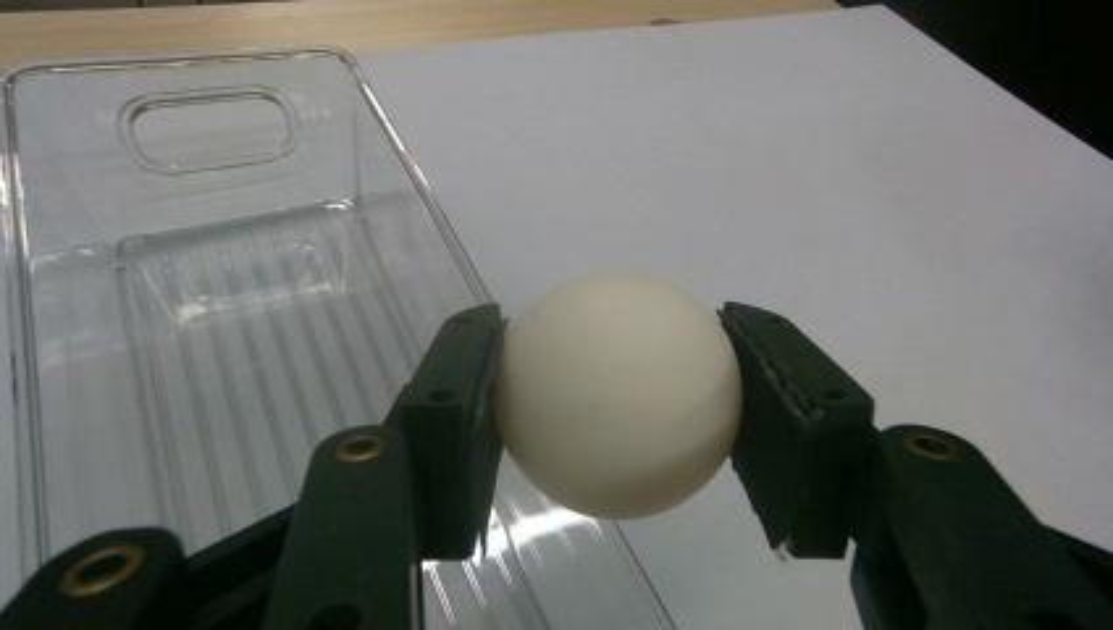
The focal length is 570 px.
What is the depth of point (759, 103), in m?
0.40
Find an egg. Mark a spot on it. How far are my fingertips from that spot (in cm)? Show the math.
Where the fingertips would meet: at (605, 353), depth ≈ 11.4 cm
Egg: at (620, 376), depth ≈ 6.7 cm
Ahead = object depth - fingertip depth = 6.7 - 11.4 = -4.7 cm
Right of the fingertips ≈ -0.2 cm
Down from the fingertips ≈ 0.0 cm
Distance = sqrt(ahead^2 + right^2 + down^2) = sqrt((-4.7)^2 + (-0.2)^2 + 0.0^2) = 4.7 cm
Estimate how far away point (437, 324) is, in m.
0.23
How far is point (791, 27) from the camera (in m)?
0.48
